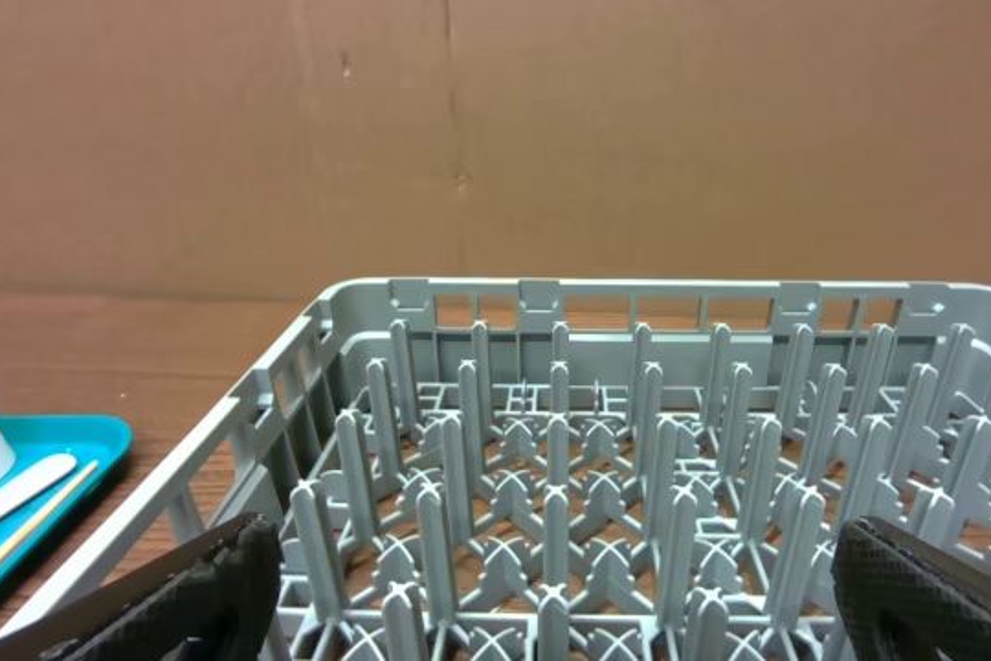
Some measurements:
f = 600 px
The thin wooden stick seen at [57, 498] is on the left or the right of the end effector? left
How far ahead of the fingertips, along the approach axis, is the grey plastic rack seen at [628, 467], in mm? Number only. 247
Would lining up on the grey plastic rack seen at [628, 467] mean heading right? Yep.
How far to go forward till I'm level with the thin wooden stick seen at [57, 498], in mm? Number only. 208
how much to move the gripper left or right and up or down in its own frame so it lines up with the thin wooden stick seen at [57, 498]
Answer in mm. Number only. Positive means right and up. (-304, -171)
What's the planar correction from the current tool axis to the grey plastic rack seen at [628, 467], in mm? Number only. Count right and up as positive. (46, -174)
